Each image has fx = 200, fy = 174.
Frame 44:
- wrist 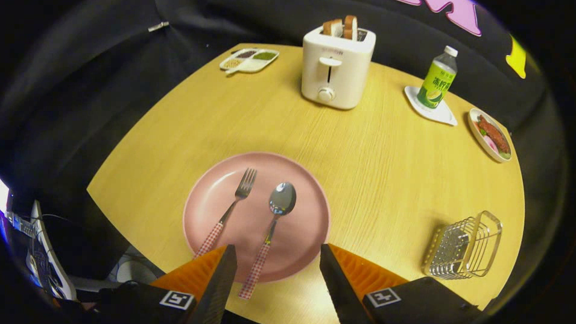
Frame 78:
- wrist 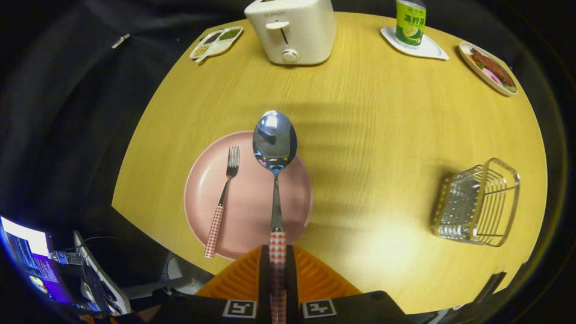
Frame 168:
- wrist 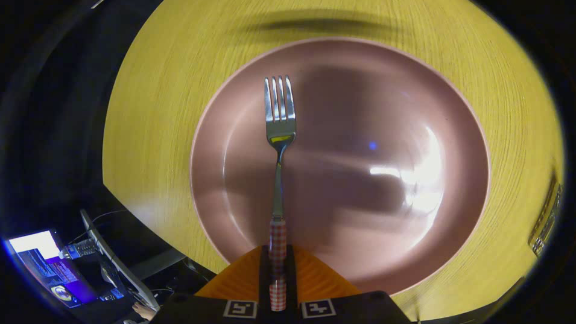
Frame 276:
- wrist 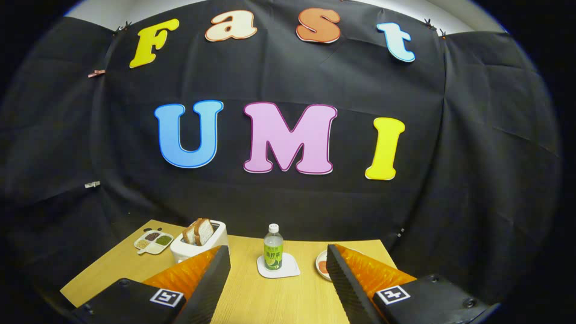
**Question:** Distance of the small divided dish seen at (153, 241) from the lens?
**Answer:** approximately 0.647m

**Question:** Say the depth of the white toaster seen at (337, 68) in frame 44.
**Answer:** approximately 0.316m

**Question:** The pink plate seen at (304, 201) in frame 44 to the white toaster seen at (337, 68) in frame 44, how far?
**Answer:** approximately 0.271m

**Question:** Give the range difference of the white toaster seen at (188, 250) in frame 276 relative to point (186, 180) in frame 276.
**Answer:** approximately -0.347m

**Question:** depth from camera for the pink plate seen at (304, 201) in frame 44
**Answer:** approximately 0.273m

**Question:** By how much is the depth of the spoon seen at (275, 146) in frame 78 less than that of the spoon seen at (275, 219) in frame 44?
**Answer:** 0.085m

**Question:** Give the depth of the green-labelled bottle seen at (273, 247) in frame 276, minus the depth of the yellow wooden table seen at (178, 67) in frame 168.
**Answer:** 0.334m

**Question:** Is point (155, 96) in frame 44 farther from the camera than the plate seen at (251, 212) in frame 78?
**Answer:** yes

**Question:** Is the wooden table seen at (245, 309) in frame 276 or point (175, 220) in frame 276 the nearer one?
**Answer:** the wooden table seen at (245, 309) in frame 276

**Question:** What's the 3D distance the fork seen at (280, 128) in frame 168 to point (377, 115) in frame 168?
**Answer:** approximately 0.069m

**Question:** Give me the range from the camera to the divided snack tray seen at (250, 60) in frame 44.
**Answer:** approximately 0.558m

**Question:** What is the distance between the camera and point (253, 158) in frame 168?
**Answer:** approximately 0.151m

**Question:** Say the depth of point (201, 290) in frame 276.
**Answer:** approximately 0.071m

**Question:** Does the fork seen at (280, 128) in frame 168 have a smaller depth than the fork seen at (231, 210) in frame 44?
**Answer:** yes

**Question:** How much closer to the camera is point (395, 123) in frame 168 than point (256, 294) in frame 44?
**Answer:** 0.082m

